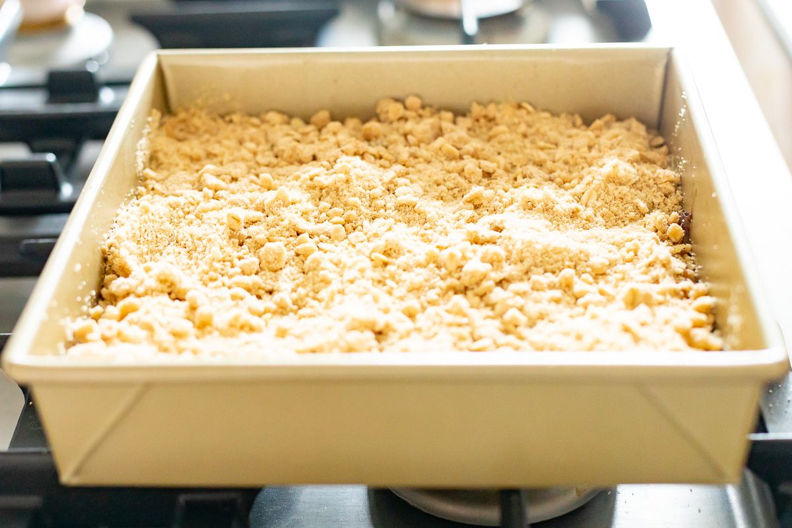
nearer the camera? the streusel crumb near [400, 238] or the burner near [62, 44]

the streusel crumb

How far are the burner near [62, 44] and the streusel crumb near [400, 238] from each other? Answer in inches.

roughly 10.4 in

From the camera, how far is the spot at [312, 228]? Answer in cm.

roughly 49.2 cm

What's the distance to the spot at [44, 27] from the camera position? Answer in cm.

roughly 65.0 cm

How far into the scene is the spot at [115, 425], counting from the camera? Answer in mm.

roughly 411 mm

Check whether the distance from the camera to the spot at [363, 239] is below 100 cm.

yes

